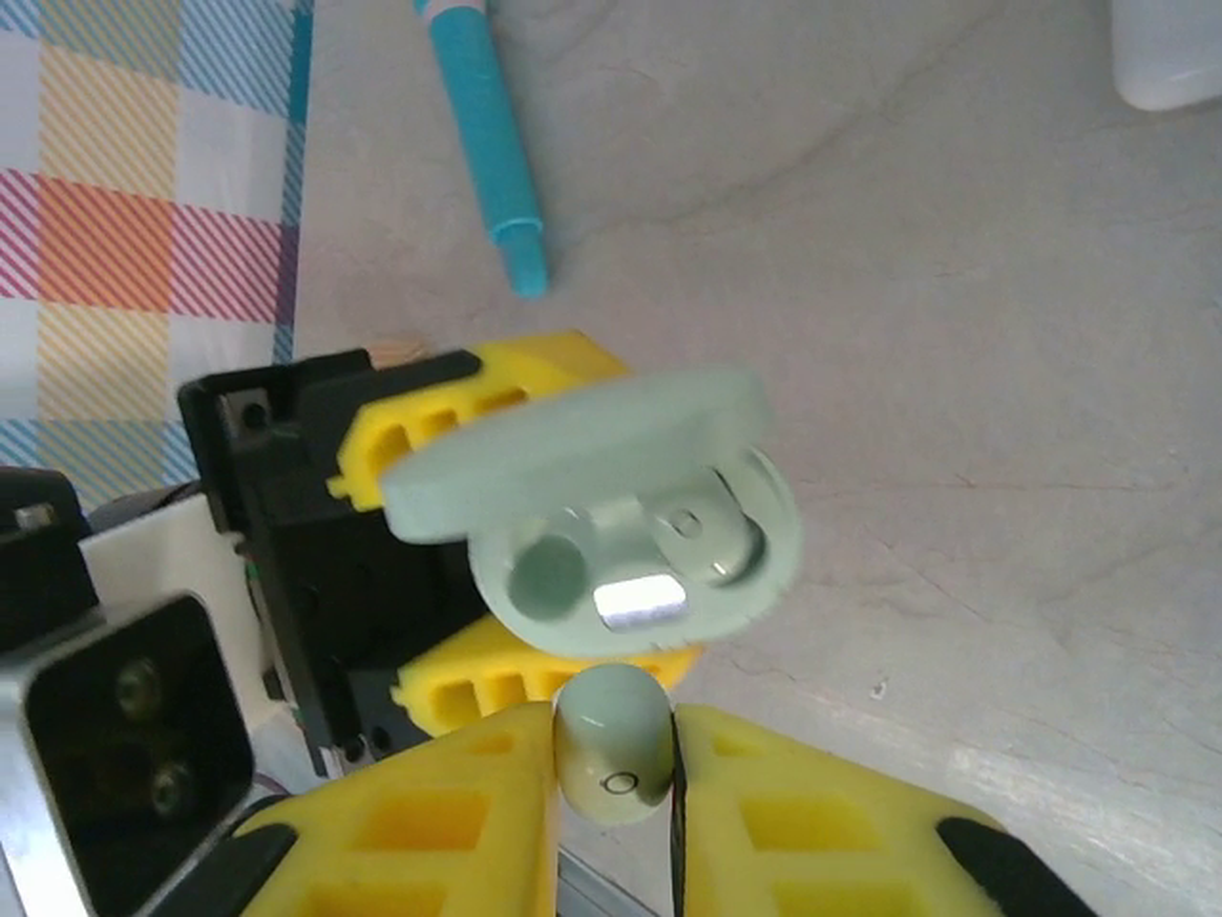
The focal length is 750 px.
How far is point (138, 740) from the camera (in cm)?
11.5
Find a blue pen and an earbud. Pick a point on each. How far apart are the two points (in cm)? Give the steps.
Blue pen: pixel (461, 33), depth ≈ 41.6 cm
Earbud: pixel (613, 711), depth ≈ 8.5 cm
Difference across the image ≈ 27.9 cm
Depth difference = 41.6 − 8.5 = 33.1 cm
Distance = √(difference across the image² + depth difference²) = √(27.9² + 33.1²) = 43.3 cm
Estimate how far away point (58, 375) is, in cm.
55.4
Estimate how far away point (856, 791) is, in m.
0.068
